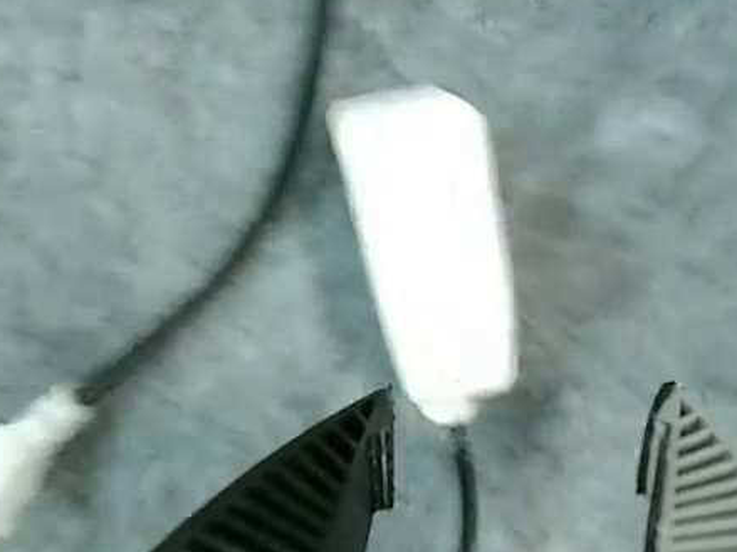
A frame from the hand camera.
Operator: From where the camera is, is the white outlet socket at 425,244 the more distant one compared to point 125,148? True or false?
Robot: false
